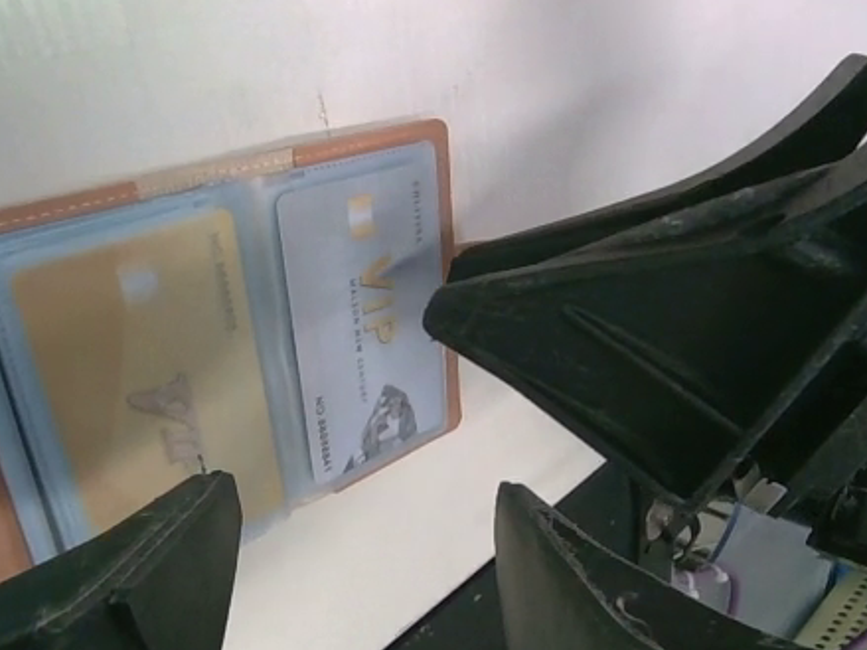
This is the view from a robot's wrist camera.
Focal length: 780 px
Is it accurate to tell a viewer of this photo that the gold credit card at column 135, row 321 sits on the left side of the pale blue VIP credit card at column 360, row 236?
Answer:
yes
In the picture, if the gold credit card at column 135, row 321 slid a little to the right, would the sideways gap between the gold credit card at column 135, row 321 and the pale blue VIP credit card at column 360, row 236 widen?
Answer:
no
